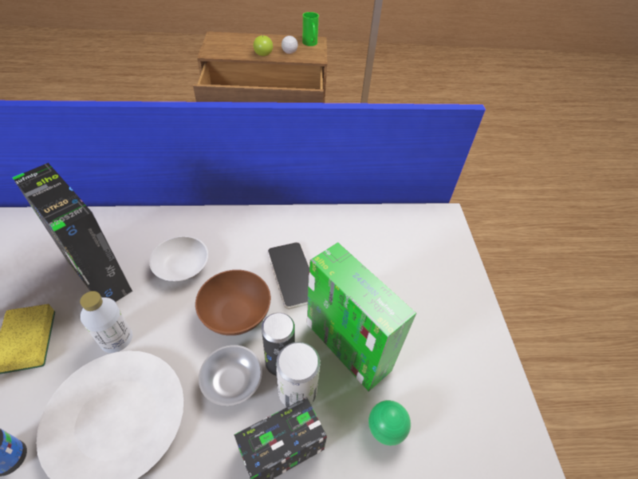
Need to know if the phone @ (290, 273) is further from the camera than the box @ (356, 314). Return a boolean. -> True
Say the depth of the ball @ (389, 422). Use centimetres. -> 64.6
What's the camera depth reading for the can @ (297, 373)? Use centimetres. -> 63.0
